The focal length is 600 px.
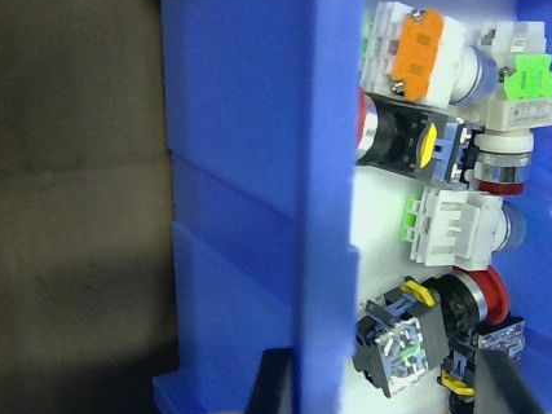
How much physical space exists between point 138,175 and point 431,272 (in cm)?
15.4

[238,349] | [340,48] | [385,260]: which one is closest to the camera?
[340,48]

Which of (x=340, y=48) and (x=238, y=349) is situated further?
(x=238, y=349)

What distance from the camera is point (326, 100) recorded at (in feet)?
0.41

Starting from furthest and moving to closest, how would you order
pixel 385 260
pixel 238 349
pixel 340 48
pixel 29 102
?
pixel 385 260 > pixel 29 102 > pixel 238 349 > pixel 340 48

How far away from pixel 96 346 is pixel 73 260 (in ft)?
0.14

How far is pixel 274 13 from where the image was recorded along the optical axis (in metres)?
0.14

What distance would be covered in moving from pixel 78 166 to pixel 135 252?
0.151ft

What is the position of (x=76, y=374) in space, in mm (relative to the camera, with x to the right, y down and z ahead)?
(-87, 73, 273)

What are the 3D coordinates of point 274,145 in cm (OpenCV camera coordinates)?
(0.0, -1.5, 14.8)

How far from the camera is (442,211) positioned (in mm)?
277

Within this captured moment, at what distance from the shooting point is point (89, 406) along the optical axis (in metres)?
0.28

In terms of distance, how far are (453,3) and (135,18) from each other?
14.2cm

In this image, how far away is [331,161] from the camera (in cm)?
13.0

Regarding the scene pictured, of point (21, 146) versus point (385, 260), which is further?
point (385, 260)

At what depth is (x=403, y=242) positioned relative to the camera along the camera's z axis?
0.969ft

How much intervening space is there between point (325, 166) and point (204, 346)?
0.405 feet

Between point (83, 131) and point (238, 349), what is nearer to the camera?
point (238, 349)

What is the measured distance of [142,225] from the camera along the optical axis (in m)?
0.27

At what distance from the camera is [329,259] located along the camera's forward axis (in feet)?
0.44

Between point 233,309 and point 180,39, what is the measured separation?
0.10 m

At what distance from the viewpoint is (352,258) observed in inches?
5.44

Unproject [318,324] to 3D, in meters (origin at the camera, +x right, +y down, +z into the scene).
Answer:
(0.010, 0.027, 0.139)
